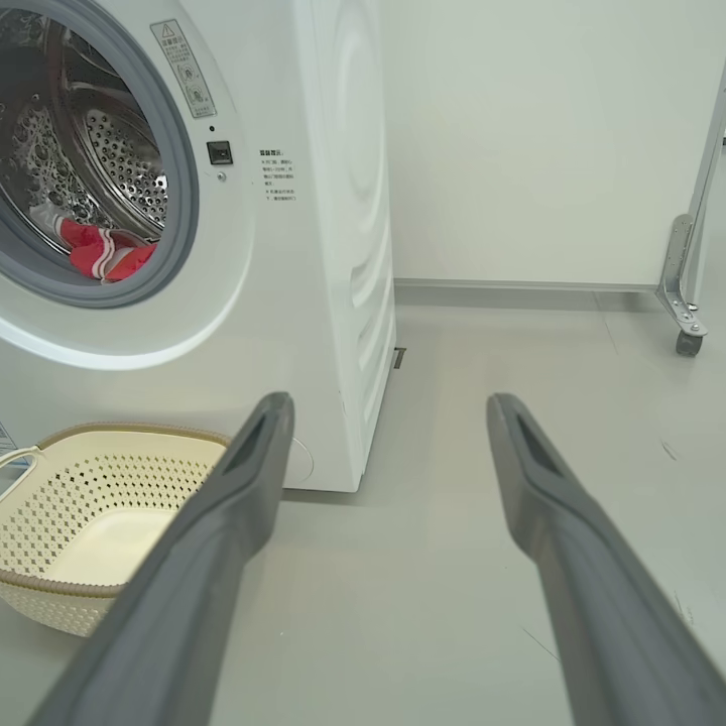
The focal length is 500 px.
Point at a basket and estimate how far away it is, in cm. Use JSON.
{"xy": [54, 546], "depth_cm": 62.5}
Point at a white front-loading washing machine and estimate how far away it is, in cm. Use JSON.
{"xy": [166, 119], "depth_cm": 45.3}
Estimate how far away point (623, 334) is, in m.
1.094
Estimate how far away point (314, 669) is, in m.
0.534
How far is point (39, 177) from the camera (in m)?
0.636
